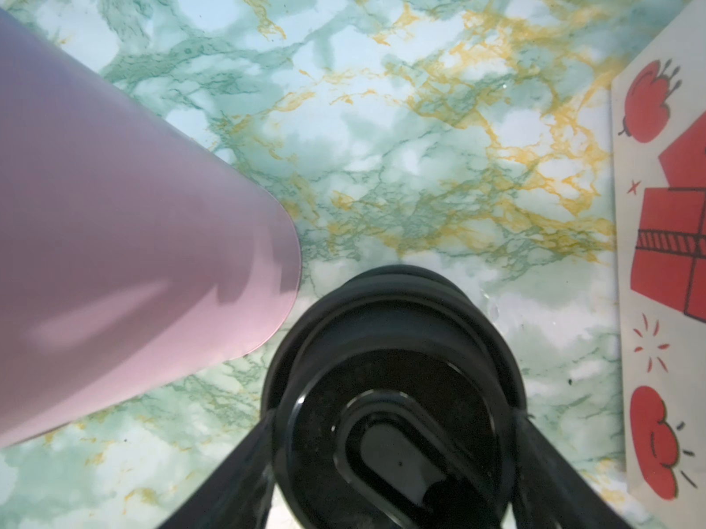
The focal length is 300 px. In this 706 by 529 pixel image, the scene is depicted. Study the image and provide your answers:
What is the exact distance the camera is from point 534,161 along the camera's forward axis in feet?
0.52

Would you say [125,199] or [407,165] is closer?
[125,199]

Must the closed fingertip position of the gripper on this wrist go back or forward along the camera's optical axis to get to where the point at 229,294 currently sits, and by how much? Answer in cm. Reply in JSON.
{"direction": "forward", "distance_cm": 1.9}

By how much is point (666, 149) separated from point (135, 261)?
201 millimetres

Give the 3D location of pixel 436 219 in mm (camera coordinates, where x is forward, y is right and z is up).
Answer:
(165, 49, 24)

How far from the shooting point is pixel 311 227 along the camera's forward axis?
0.18 m

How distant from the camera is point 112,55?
0.21 meters

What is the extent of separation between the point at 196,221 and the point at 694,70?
0.637ft

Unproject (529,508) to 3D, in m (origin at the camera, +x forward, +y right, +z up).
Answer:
(0.074, 0.046, -0.059)

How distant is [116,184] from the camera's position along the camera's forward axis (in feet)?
0.23

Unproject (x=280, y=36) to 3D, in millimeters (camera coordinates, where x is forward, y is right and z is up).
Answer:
(193, -46, 137)

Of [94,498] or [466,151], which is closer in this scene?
[466,151]

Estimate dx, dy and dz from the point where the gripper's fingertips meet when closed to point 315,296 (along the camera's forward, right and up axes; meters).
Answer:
(0.079, -0.031, 0.032)

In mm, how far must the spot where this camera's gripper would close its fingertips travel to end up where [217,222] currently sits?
83

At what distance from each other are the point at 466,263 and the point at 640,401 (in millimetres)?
102

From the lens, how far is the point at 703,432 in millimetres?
100

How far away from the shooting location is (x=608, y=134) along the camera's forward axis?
6.01 inches

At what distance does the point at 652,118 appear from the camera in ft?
0.41

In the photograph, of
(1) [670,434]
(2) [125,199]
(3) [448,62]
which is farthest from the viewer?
(3) [448,62]

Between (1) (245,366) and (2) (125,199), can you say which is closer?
(2) (125,199)

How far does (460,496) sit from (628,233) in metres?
0.15

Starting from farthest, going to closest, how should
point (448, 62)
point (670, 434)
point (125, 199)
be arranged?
point (448, 62) → point (670, 434) → point (125, 199)

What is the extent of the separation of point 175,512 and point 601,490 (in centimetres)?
19.1

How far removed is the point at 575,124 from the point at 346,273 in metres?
0.15

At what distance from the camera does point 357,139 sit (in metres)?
0.18

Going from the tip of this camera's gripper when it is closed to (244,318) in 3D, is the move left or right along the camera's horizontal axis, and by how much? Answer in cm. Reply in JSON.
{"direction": "left", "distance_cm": 5.6}

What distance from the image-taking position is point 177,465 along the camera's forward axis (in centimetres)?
18.1
